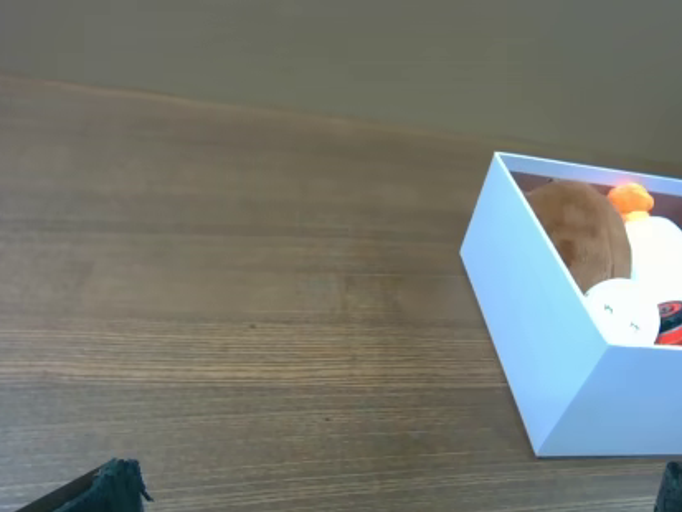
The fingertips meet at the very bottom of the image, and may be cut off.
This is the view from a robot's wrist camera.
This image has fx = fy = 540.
How far must I translate sideways so my jaws align with the brown plush toy near column 578, row 217? No need to be exact. right: 11 cm
How far forward, along the gripper's axis, is the brown plush toy near column 578, row 217 from the tips of the jaws? No need to be exact. 26 cm
